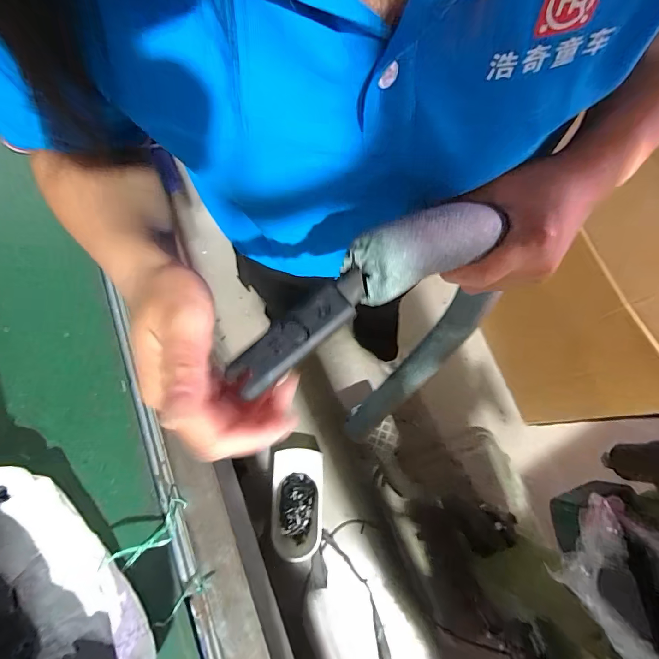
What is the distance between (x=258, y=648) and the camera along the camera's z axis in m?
0.38

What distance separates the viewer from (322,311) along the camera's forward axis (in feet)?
0.68

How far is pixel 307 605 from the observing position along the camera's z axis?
1.11 meters

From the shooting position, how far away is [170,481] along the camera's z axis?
423 millimetres

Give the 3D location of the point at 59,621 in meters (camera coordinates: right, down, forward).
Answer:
(-0.288, 0.311, 0.378)

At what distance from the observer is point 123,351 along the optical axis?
0.46 m

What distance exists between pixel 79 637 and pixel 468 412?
1.16m

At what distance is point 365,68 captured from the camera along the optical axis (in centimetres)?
17.8

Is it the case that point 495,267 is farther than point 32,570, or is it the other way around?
point 32,570

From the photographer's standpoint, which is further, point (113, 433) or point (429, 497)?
point (429, 497)

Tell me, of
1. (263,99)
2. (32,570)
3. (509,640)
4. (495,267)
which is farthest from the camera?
(509,640)

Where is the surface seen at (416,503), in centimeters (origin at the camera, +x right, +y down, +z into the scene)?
(25.1, 51.0, 109.7)

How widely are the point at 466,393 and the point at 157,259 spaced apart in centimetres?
125.0

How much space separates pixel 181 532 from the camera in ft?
1.33

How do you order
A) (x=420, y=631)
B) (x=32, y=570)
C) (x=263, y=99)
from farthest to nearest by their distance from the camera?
(x=420, y=631) → (x=32, y=570) → (x=263, y=99)

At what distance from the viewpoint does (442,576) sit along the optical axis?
1.00m

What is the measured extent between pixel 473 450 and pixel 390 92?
3.945 ft

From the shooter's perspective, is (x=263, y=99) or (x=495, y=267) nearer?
(x=263, y=99)

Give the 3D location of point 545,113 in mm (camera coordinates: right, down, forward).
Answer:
(123, -123, 219)

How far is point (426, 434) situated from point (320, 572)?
0.53 meters

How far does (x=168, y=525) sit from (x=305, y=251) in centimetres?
33.8

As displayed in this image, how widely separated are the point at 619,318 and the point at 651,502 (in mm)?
530

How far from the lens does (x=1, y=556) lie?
1.284 feet
